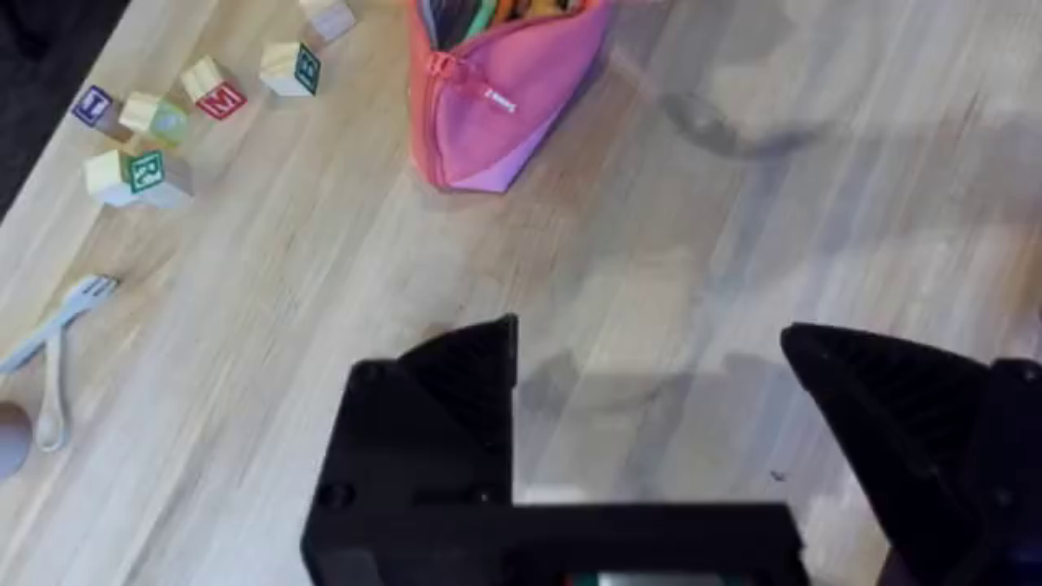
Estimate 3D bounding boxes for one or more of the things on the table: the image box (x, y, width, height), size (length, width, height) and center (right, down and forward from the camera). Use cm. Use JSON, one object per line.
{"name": "wooden letter block", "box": [260, 42, 61, 54], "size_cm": [3.3, 3.1, 3.3], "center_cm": [-17.6, -16.9, 45.9]}
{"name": "wooden letter block", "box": [129, 150, 63, 58], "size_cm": [3.3, 3.0, 3.1], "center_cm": [-27.7, -8.7, 46.0]}
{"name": "wooden letter block", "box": [181, 57, 66, 63], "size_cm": [3.4, 3.2, 3.1], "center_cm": [-24.0, -16.0, 47.0]}

